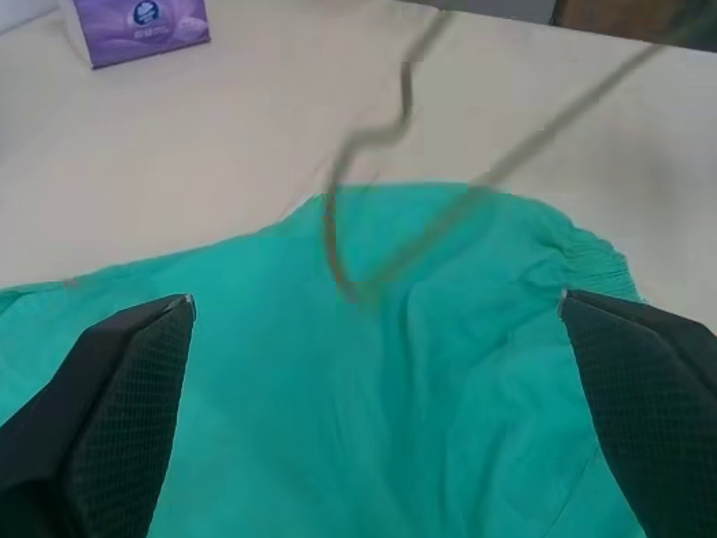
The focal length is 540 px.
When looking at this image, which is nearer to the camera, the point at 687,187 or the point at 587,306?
the point at 587,306

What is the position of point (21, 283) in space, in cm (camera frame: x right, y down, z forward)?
(-18.9, 0.8, 29.3)

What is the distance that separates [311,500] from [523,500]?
8.3 cm

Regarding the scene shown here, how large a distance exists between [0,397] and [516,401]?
0.769ft

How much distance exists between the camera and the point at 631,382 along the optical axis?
0.273 feet

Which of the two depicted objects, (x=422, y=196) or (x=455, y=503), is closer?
(x=455, y=503)

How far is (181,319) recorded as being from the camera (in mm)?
98

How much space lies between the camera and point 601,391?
0.09 meters

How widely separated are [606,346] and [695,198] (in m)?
0.34

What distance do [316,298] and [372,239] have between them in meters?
0.05

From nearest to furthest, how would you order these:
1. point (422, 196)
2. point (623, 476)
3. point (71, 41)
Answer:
1. point (623, 476)
2. point (422, 196)
3. point (71, 41)

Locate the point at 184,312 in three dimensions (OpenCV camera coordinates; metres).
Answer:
(-0.033, 0.008, 0.100)

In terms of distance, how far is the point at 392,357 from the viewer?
0.26 meters

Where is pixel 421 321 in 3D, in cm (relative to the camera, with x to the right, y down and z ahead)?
(3.1, 2.7, 27.4)

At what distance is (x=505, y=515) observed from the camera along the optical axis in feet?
0.69

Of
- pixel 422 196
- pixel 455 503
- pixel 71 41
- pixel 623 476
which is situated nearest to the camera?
pixel 623 476

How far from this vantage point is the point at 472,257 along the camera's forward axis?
280 millimetres

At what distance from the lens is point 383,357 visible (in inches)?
10.20

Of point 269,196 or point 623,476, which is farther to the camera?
point 269,196

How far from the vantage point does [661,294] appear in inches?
12.34

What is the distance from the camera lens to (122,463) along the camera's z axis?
69 millimetres

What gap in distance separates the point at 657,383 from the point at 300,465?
0.17 meters

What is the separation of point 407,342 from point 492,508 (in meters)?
0.08
